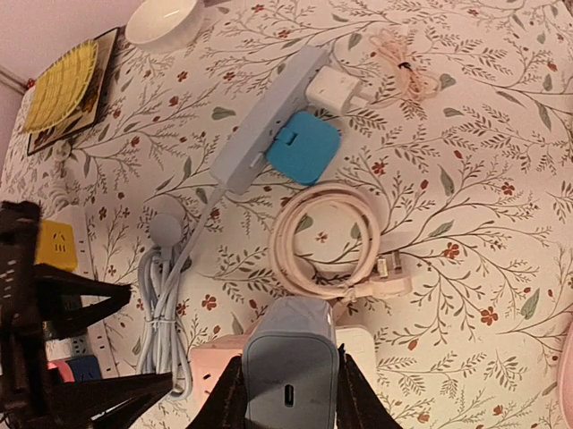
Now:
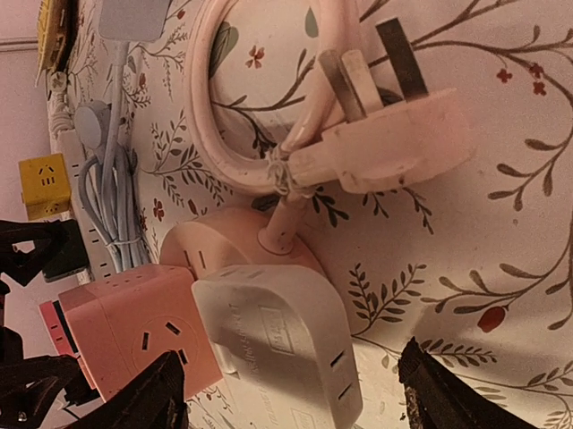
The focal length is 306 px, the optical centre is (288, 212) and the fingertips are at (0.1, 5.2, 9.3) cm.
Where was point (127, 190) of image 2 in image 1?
[176, 284]
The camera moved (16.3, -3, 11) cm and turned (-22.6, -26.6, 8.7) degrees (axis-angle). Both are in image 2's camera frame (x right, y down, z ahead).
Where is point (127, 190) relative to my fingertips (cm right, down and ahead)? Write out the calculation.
In image 1: (176, 284)
Lens distortion: large, but it has little effect on this depth
With the camera's turn undone = (176, 284) rotated by (22.6, 26.6, -8.7) degrees = (327, 164)
Shift in x = 327 - 127 = 200 px
Pixels from centre = 327 - 288 = 39 px
Depth = (focal length * move right - pixels from centre * move ahead) / shift = (306 * 16.3 - 39 * 11) / 200 = (4987.8 - 429) / 200 = 4558.8 / 200 = 22.8 cm
Right of the camera: about -13.2 cm
Down from the camera: about -1.8 cm
From the fingertips = (right, down, depth) - fingertips = (-13.2, -1.8, 22.8) - (0.1, 5.2, 9.3) = (-13.3, -7.0, 13.5) cm
Between the fingers? no
